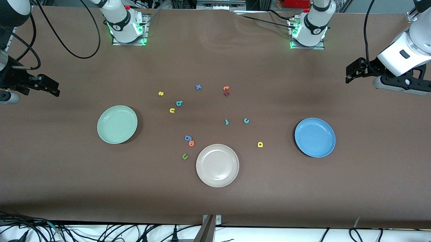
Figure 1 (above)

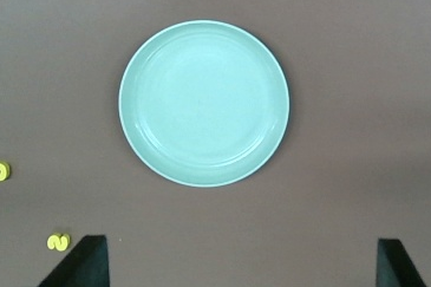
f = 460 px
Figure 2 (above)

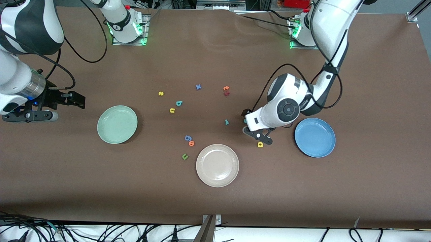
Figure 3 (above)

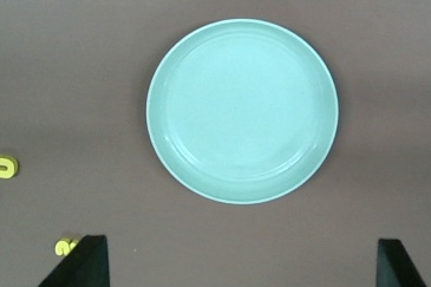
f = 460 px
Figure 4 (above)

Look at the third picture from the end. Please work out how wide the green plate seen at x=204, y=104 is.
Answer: About 199 mm
